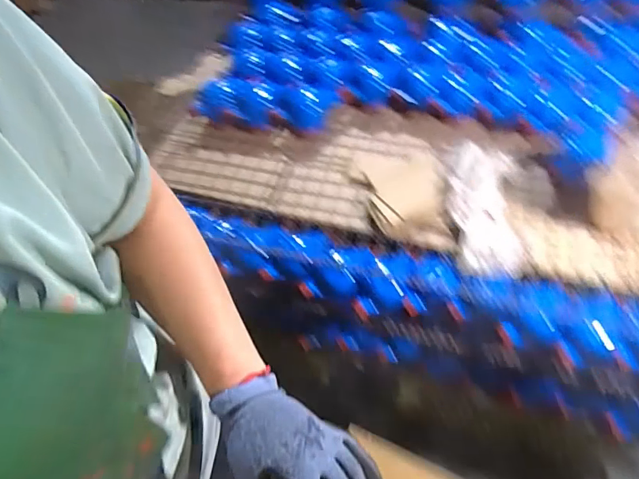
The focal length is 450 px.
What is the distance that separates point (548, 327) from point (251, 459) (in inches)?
21.61

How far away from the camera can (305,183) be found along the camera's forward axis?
89.2cm

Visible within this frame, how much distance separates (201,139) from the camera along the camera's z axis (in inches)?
39.03

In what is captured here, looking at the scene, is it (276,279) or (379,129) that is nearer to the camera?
(276,279)

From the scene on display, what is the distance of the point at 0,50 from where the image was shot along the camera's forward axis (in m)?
0.202

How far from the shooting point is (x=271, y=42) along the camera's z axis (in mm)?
1117

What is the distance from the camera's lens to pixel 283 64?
103.2 cm

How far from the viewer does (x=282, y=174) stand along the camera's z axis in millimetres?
910

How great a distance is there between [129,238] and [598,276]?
719 millimetres

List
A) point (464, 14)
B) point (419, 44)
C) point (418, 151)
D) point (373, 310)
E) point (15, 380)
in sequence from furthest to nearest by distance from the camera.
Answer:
point (464, 14), point (419, 44), point (418, 151), point (373, 310), point (15, 380)

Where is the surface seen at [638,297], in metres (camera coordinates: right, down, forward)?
(0.508, 0.093, 0.709)

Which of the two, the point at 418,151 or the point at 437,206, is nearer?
the point at 437,206

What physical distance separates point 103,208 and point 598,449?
1.242 m

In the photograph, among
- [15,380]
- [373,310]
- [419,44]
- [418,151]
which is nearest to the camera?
[15,380]

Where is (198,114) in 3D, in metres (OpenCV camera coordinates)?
(-0.270, -0.279, 0.997)

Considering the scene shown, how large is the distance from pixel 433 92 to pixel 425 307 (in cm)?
47.5

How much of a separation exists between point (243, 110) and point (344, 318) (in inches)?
19.50

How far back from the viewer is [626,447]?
1045 millimetres

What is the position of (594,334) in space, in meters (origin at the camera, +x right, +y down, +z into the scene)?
(0.428, 0.147, 0.693)

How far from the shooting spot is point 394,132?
0.989m

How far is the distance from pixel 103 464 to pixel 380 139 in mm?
834

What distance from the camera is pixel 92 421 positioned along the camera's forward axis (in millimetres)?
250
